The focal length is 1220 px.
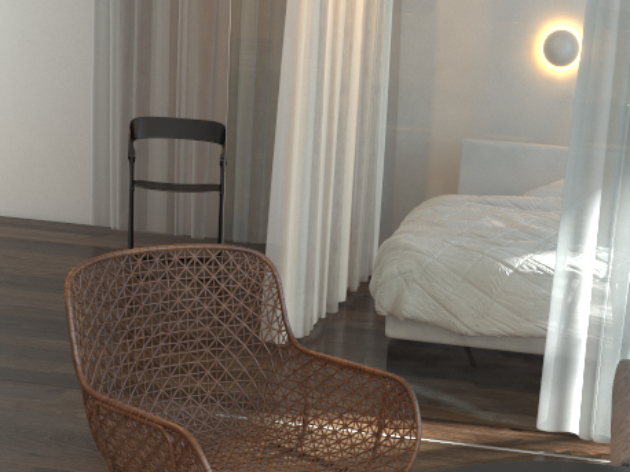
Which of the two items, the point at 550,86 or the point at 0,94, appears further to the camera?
the point at 0,94

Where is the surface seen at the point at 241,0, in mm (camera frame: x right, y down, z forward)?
(-222, -724, 3898)

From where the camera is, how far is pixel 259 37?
12.8 ft

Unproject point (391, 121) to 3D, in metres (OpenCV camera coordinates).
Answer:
(0.24, -0.35, 3.84)

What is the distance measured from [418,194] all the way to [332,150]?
31cm

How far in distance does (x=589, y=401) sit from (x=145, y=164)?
156 inches

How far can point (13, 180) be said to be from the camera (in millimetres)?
7808

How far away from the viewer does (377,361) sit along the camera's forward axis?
3.97 metres

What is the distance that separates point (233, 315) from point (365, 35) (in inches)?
40.7

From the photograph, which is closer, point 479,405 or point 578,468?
point 578,468

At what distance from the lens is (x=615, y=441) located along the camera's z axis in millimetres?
2876

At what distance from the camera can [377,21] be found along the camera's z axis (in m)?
3.80

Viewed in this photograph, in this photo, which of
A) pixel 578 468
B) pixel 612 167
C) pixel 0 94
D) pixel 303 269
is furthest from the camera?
pixel 0 94

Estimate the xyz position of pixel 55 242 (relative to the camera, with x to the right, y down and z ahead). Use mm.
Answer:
(-1452, 49, 7071)

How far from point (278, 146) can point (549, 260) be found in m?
0.93

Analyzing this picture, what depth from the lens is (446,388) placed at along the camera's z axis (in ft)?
12.9

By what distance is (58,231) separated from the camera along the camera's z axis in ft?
24.4

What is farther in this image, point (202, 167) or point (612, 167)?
point (202, 167)

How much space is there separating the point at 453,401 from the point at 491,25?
1194 mm

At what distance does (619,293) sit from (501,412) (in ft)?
1.79

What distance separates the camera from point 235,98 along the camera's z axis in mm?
3949

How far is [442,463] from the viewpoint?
148 inches

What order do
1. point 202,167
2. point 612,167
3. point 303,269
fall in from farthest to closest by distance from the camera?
point 202,167 > point 303,269 > point 612,167
